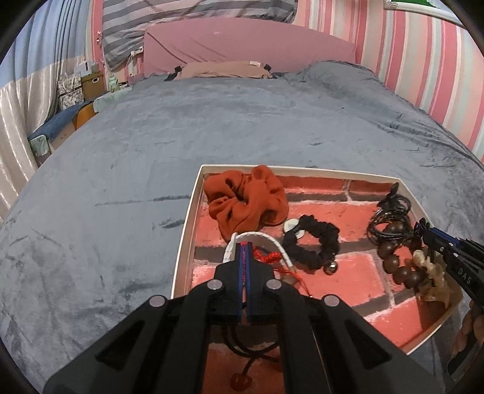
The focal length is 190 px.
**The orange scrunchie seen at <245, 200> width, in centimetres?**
The real width of the orange scrunchie seen at <245, 200> is roughly 8.9 centimetres.

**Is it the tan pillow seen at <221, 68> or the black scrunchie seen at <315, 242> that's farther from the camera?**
Of the tan pillow seen at <221, 68> and the black scrunchie seen at <315, 242>, the one farther from the camera is the tan pillow.

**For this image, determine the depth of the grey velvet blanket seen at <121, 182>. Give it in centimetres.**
The z-distance from the camera to the grey velvet blanket seen at <121, 182> is 24.2 centimetres.

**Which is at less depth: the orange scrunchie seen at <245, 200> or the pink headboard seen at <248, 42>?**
Between the orange scrunchie seen at <245, 200> and the pink headboard seen at <248, 42>, the one closer to the camera is the orange scrunchie.

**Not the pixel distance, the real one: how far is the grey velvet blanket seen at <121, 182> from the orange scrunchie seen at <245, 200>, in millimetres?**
The distance from the grey velvet blanket seen at <121, 182> to the orange scrunchie seen at <245, 200> is 203 millimetres.

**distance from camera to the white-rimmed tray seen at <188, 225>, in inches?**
From where the picture was taken, the white-rimmed tray seen at <188, 225> is about 6.3 inches away.

